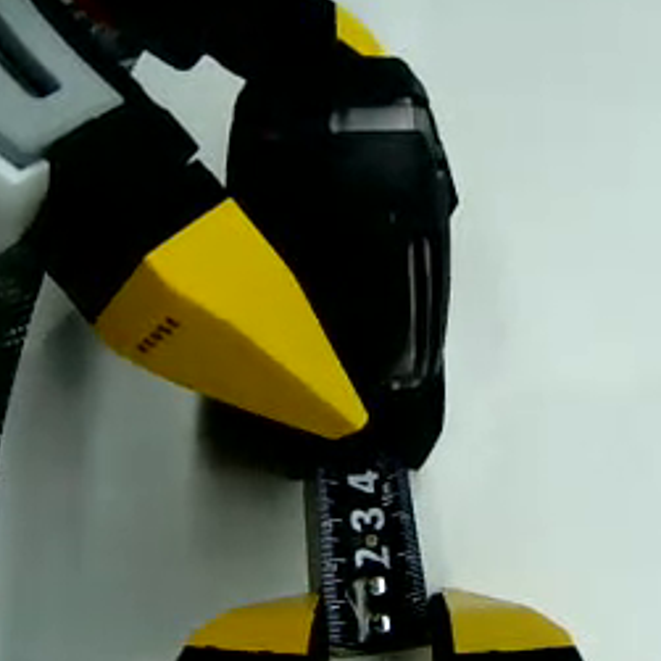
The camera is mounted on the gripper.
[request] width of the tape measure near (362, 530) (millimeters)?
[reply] Close to 24 mm.
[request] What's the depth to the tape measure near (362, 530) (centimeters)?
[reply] Its depth is about 12.1 cm.
